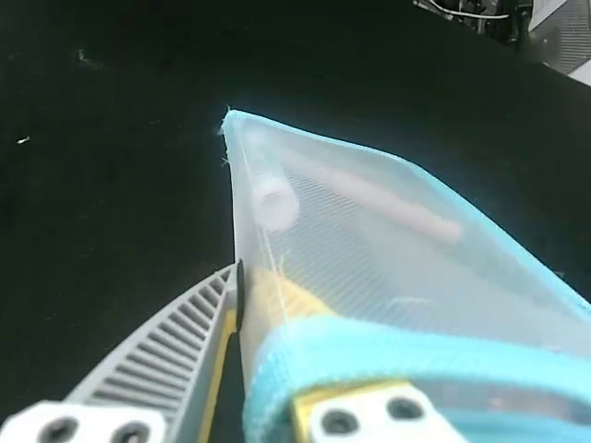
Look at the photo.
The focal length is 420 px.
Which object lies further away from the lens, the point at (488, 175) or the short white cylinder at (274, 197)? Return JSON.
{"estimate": "point at (488, 175)"}
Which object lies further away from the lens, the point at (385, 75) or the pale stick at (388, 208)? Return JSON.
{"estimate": "point at (385, 75)"}
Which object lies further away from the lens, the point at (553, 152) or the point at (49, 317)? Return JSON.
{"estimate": "point at (553, 152)"}
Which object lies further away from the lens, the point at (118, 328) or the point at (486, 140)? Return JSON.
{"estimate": "point at (486, 140)"}
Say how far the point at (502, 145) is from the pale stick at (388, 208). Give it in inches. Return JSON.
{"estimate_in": 9.1}
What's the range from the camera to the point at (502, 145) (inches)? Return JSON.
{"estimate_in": 15.5}
